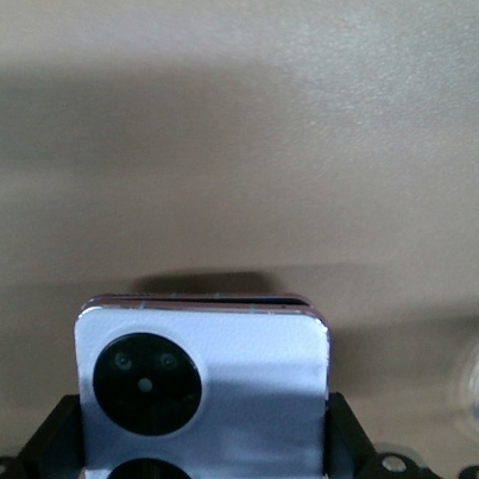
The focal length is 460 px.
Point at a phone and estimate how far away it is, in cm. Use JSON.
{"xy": [203, 386], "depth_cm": 12.9}
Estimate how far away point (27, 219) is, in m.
0.15
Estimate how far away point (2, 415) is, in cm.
17.5
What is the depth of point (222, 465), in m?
0.13
